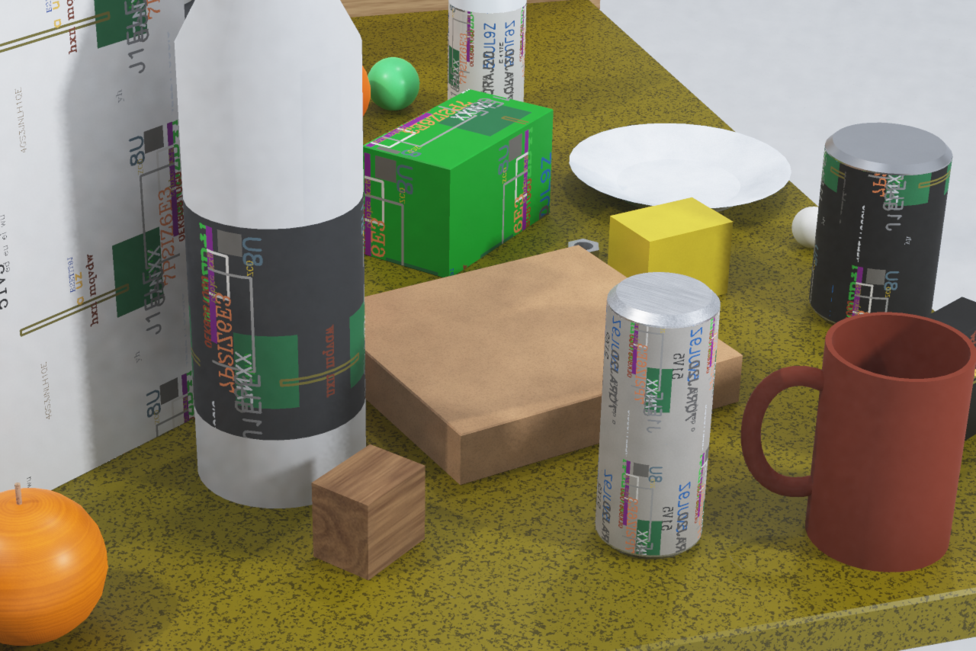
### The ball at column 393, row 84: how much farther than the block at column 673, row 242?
around 11.1 inches

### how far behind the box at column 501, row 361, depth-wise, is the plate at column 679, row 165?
around 12.7 inches

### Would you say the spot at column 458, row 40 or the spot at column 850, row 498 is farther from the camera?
the spot at column 458, row 40

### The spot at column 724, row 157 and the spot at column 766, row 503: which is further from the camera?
the spot at column 724, row 157

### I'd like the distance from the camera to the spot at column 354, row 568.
around 37.7 inches

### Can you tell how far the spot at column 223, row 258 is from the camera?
around 37.4 inches

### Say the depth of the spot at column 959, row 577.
around 38.0 inches

